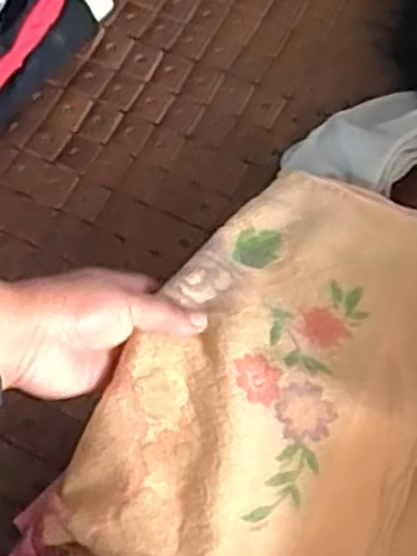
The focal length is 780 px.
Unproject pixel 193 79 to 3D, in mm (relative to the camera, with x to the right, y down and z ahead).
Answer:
(-12, -177, 713)

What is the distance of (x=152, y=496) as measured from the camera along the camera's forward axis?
44.1 centimetres

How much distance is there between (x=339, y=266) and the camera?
0.54 m

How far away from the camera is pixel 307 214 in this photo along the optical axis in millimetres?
574

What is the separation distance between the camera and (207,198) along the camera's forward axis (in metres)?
0.66

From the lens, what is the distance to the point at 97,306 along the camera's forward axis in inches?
17.12

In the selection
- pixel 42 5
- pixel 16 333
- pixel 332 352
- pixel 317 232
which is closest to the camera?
pixel 16 333

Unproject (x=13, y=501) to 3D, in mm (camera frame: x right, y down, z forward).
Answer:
(-142, 163, 565)

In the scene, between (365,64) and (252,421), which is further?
(365,64)

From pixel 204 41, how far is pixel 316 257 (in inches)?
11.16

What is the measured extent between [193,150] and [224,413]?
0.976 feet

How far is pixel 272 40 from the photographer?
72.5 cm

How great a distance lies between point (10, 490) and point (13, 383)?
0.572 ft

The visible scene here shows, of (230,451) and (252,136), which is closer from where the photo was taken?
(230,451)

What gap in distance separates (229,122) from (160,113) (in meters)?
0.06

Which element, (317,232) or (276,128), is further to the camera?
(276,128)

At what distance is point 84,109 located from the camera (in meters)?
0.70

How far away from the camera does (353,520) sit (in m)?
0.45

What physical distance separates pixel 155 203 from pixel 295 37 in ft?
0.69

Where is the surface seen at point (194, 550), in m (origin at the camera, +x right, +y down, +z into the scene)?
(-0.007, 0.151, 0.423)

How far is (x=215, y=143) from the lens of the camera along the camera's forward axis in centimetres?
68.7

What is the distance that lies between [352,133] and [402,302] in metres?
0.18

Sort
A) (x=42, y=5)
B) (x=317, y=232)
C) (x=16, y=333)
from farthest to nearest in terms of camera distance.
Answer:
1. (x=42, y=5)
2. (x=317, y=232)
3. (x=16, y=333)
